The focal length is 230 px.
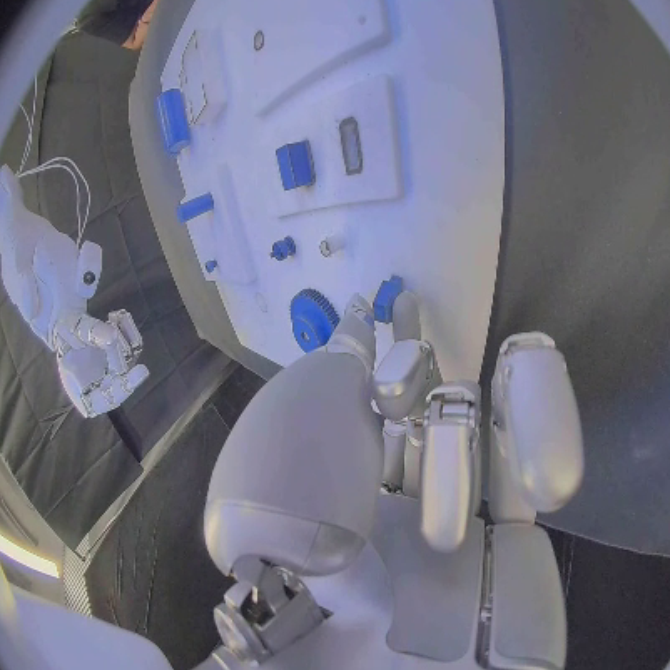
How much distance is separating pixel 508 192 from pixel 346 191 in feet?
0.292

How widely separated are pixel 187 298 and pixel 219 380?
874 millimetres

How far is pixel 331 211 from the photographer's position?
151 millimetres

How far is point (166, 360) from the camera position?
105.0 cm

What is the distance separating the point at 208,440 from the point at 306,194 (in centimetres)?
111.4

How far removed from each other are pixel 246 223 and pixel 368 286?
5.67 inches

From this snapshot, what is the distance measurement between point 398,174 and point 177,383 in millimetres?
1426

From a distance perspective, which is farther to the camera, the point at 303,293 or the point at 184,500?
the point at 184,500

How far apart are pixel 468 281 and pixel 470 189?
1.64 inches

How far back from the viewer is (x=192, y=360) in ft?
3.983

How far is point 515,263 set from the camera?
0.314 ft

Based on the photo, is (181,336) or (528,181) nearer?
(528,181)

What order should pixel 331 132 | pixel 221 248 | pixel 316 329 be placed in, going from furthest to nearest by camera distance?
pixel 221 248 > pixel 316 329 > pixel 331 132

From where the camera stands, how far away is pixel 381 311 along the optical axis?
134mm

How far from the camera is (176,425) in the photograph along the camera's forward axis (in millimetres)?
1105

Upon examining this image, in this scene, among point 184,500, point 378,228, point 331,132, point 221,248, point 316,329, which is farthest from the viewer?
point 184,500

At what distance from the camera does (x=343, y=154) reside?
0.380 ft

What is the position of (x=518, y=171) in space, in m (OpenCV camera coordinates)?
(0.084, -0.066, 0.075)

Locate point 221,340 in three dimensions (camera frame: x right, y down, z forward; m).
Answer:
(-0.276, 0.005, 0.518)

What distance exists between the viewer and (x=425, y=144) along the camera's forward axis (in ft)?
0.307

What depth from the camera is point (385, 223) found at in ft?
0.427

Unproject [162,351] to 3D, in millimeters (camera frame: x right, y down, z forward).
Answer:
(-914, 49, 1022)

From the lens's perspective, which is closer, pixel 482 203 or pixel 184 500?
pixel 482 203
